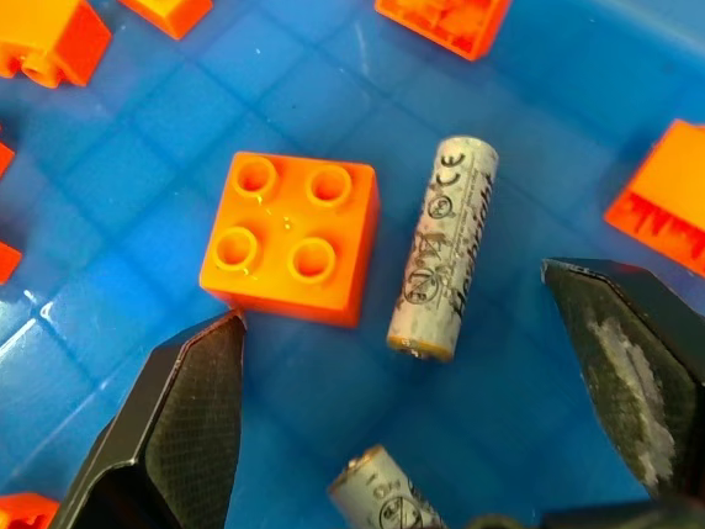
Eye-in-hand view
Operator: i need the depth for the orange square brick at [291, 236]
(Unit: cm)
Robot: About 10.1 cm.
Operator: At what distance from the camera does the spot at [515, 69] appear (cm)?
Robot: About 12.8 cm.
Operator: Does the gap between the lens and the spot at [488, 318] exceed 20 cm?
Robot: No.
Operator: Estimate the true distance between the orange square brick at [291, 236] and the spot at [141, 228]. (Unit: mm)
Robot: About 51 mm.
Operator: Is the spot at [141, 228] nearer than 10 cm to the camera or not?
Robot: No.
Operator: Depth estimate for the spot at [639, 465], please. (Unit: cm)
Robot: About 7.2 cm.
